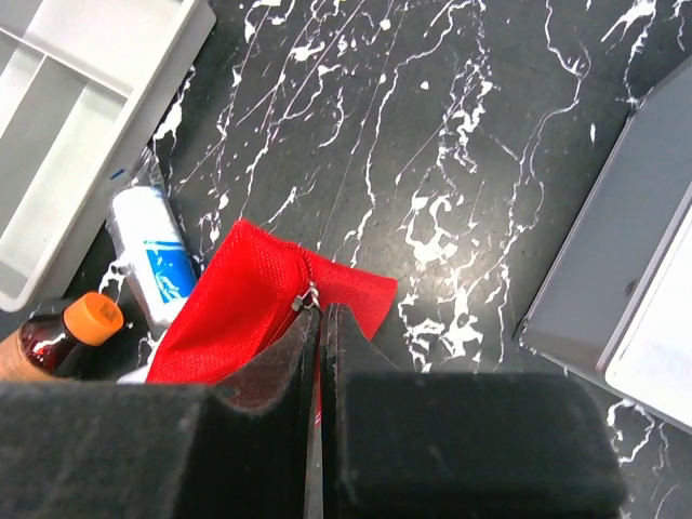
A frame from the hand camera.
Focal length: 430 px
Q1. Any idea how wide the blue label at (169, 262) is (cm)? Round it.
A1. about 2 cm

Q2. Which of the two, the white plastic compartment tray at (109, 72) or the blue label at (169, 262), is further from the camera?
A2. the white plastic compartment tray

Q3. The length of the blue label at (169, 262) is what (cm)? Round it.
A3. about 4 cm

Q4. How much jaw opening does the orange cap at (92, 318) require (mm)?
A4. about 28 mm

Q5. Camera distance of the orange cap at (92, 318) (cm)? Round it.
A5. about 24 cm

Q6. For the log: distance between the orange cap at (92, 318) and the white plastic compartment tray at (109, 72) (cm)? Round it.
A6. about 17 cm

